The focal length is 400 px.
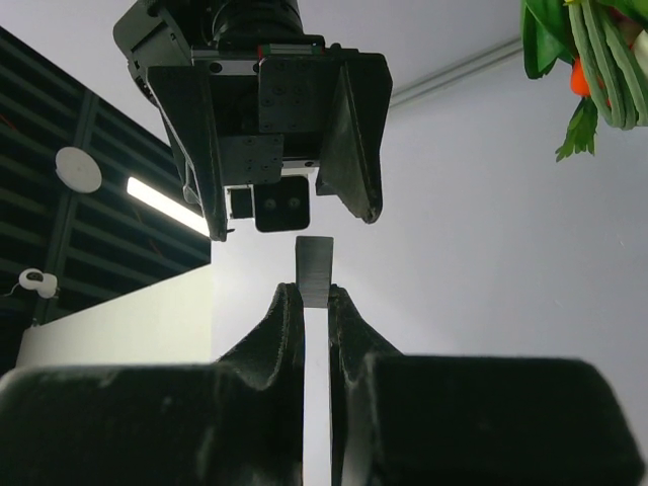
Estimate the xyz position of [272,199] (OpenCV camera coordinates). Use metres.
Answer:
(-0.038, -0.033, 0.293)

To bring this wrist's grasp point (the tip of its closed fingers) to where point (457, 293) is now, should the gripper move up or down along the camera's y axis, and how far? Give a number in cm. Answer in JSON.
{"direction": "down", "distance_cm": 6.4}

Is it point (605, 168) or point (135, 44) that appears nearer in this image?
point (135, 44)

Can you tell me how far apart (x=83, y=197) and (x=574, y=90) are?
206.2 cm

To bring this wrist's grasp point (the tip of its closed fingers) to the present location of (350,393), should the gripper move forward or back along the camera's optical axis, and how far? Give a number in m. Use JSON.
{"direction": "back", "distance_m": 0.106}

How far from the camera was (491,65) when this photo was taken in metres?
0.807

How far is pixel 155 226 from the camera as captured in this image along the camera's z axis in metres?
2.204

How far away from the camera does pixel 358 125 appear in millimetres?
168

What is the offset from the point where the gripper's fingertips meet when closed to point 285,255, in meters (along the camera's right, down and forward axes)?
(-0.086, 0.005, 0.740)

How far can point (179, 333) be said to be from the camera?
1.197m

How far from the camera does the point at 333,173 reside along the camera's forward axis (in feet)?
0.647

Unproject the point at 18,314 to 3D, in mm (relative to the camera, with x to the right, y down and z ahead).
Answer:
(-1382, 312, 1774)

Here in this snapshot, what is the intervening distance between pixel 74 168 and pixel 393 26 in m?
1.695

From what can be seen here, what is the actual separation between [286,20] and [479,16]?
65.0 cm

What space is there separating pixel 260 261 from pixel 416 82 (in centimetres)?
52.0

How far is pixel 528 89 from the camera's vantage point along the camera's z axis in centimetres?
75.5

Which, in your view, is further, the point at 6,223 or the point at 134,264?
the point at 134,264

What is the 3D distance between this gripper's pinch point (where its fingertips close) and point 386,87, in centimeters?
10.1

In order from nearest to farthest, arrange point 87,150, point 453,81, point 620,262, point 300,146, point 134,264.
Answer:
point 300,146, point 620,262, point 453,81, point 87,150, point 134,264

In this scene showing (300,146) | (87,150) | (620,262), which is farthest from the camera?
(87,150)

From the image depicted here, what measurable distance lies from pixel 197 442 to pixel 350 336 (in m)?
0.065

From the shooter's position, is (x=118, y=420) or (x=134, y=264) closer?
(x=118, y=420)

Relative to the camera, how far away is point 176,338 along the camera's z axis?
1196 mm

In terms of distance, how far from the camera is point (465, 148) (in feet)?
2.534

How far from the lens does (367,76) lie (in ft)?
0.594

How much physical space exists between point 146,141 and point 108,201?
16.66 inches

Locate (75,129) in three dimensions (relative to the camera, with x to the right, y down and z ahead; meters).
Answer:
(-1.239, -0.577, 1.954)
